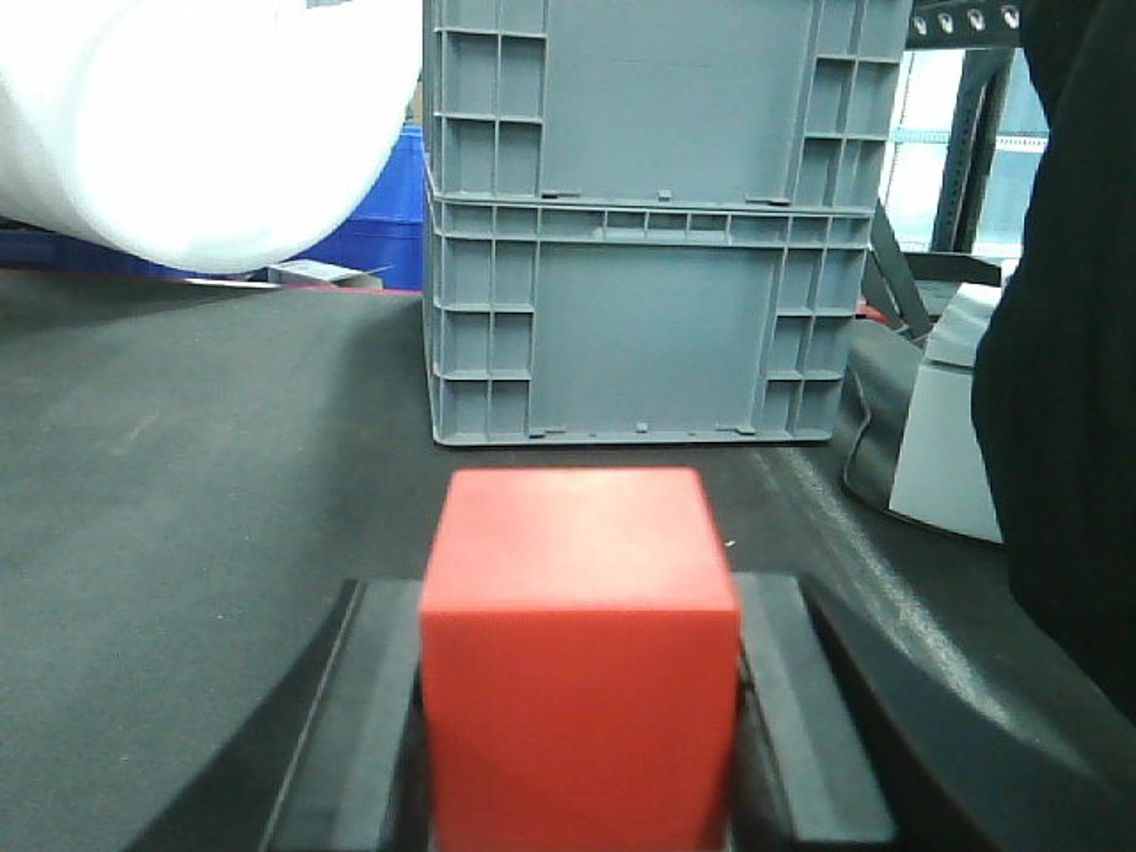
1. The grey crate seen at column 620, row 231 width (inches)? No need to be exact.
9
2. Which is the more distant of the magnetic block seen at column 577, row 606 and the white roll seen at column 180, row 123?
white roll
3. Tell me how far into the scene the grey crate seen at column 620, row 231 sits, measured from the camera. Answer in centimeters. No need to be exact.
80
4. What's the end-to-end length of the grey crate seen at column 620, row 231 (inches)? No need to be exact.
16
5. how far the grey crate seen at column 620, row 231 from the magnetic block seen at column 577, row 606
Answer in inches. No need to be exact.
29
